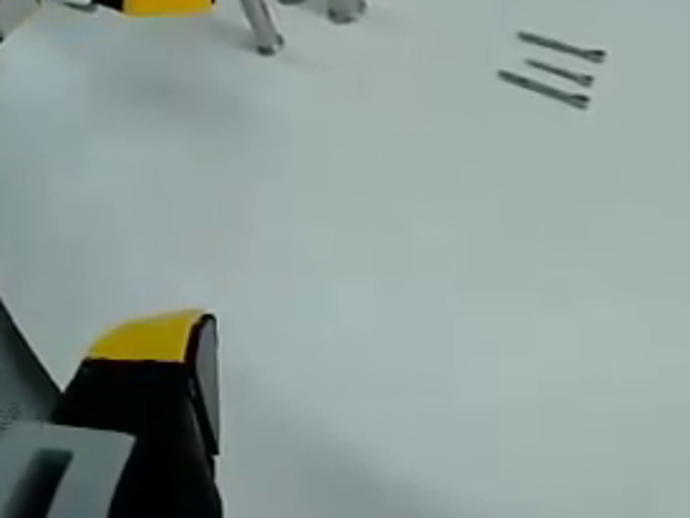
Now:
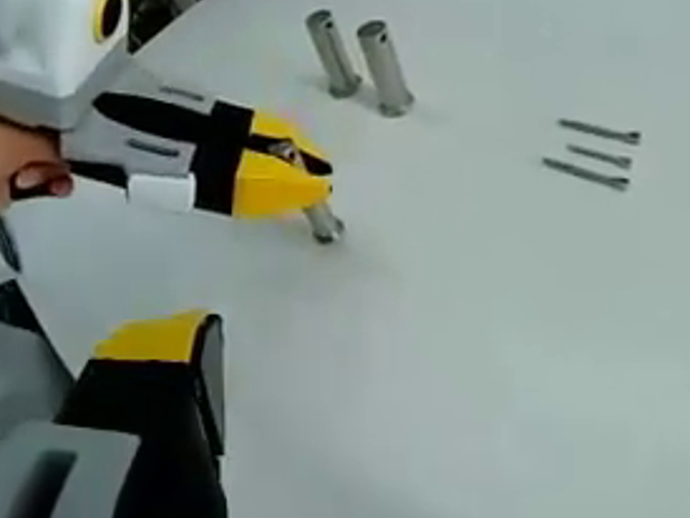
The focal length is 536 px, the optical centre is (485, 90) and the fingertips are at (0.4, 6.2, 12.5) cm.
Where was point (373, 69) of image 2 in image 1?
out of view
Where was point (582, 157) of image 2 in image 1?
[541, 72]
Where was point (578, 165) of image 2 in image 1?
[536, 79]
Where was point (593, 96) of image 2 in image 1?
[555, 11]
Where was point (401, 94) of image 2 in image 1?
[353, 0]
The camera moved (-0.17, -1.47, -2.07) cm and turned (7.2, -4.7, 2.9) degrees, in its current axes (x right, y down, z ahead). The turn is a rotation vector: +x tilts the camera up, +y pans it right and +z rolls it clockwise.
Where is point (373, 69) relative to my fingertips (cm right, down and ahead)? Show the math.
Match in image 1: out of view, so can't triangulate
Depth by eye: about 34.8 cm
Right of the camera = (x - centre x) * depth / focal length = (373 - 485) * 34.8 / 536 = -7.3 cm
Down from the camera = (y - centre y) * depth / focal length = (69 - 90) * 34.8 / 536 = -1.4 cm
From the fingertips = (right, down, depth) - fingertips = (-7.3, -1.4, 34.8) - (0.4, 6.2, 12.5) = (-7.7, -7.6, 22.3) cm
Is that point where the fingertips would close? no
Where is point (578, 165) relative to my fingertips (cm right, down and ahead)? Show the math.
Match in image 1: (536, 79)
Lens distortion: small
Corrected for the turn = (536, 79) rotated by (-7.2, 4.7, -2.9) degrees = (582, 143)
Shift in y = 143 - 165 = -22 px
Pixels from centre = 143 - 90 = 53 px
Depth = (focal length * move down - pixels from centre * move ahead) / shift = (536 * (-1.47) - 53 * (-2.07)) / (-22) = (-787.92 - (-109.71)) / (-22) = -678.21 / (-22) = 30.8 cm
Right of the camera = (x - centre x) * depth / focal length = (578 - 485) * 30.8 / 536 = 5.3 cm
Down from the camera = (y - centre y) * depth / focal length = (165 - 90) * 30.8 / 536 = 4.3 cm
From the fingertips = (right, down, depth) - fingertips = (5.3, 4.3, 30.8) - (0.4, 6.2, 12.5) = (4.9, -1.9, 18.3) cm
Is that point where the fingertips would close? no
